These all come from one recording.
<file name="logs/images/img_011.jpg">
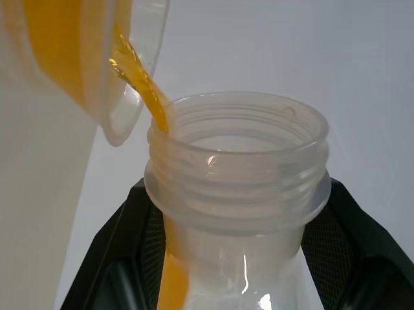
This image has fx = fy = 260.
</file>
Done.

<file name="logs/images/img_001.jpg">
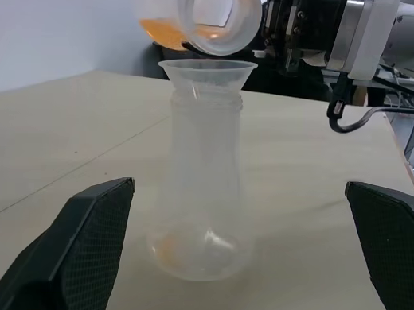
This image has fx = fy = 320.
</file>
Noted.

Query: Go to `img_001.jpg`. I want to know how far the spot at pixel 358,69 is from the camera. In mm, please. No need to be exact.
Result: Relative to the camera, the spot at pixel 358,69 sits at a depth of 227 millimeters.
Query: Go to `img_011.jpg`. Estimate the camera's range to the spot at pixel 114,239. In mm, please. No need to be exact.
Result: In camera coordinates, the spot at pixel 114,239 has a depth of 63 millimeters.
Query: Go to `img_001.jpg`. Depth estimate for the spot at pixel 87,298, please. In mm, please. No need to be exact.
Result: The estimated depth of the spot at pixel 87,298 from the camera is 66 millimeters.
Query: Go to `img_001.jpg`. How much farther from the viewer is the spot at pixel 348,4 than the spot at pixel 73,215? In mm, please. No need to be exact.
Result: Along the optical axis, the spot at pixel 348,4 is offset behind the spot at pixel 73,215 by 145 millimeters.
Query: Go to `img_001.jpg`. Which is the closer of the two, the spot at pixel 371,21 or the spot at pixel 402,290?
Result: The spot at pixel 371,21 and the spot at pixel 402,290 differ in depth, and the closer of them is the spot at pixel 402,290.
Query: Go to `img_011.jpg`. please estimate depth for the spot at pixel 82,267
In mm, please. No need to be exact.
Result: Seen from the camera, the spot at pixel 82,267 lies at a depth of 61 millimeters.
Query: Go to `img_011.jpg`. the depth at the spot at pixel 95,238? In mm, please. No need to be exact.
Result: The image puts the spot at pixel 95,238 at a depth of 66 millimeters.
